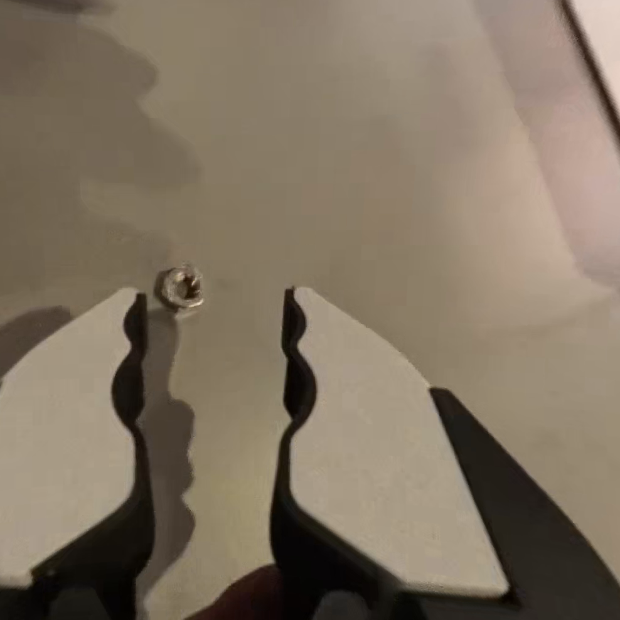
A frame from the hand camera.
Pixel (152, 409) is less than 10 cm from camera, true?
=> No.
Pixel (558, 406) — depth? [centimeters]
=> 26.2 cm.
What's the straight distance from pixel (584, 145) over to pixel (558, 406)? [centimeters]
=> 14.8 cm.
distance from camera to pixel (386, 379)? [centimeters]
=> 9.8 cm.
What's the camera depth reading for pixel (447, 192)? [centimeters]
=> 26.7 cm.
what's the real distance pixel (427, 228) to pixel (447, 192)
[centimeters]
=> 2.4 cm.
Give me the range from the camera to pixel (492, 232). [centimeters]
=> 27.2 cm.
When you look at this photo, can you tell me which of the two, pixel (427, 228) or pixel (584, 145), is positioned farther away from the camera that took it?
=> Pixel (584, 145).
